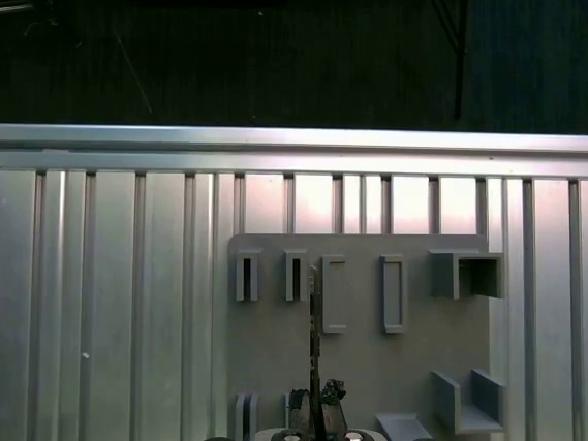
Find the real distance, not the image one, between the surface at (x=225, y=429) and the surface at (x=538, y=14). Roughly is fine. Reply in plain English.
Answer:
1420 mm
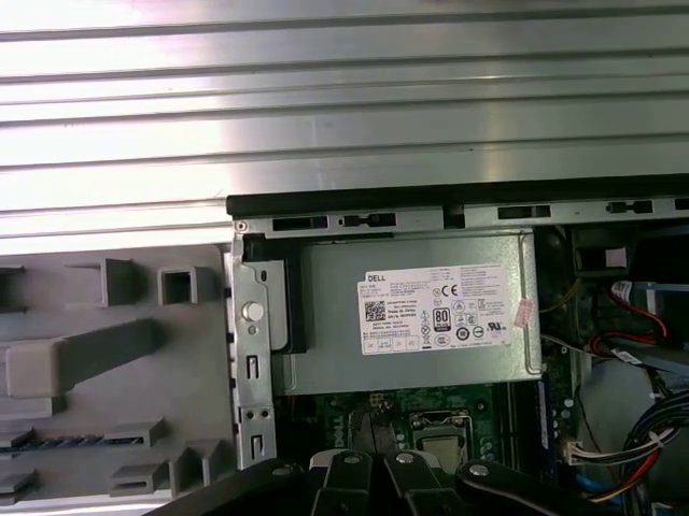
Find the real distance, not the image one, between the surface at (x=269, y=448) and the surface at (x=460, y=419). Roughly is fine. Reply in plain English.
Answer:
207 mm
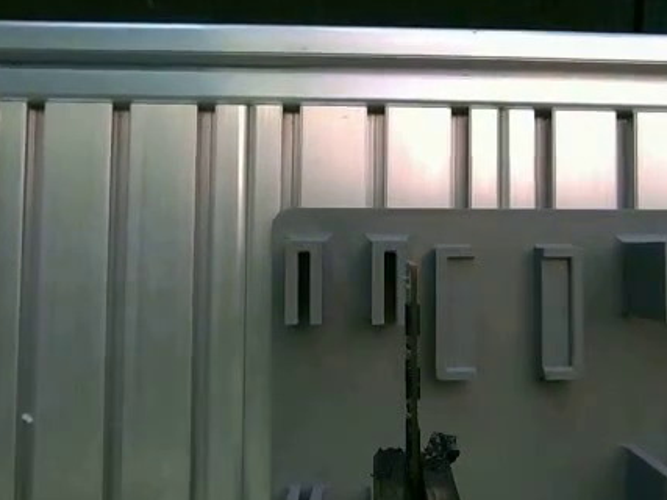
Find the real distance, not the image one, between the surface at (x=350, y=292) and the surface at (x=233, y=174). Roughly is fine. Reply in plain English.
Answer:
77 mm
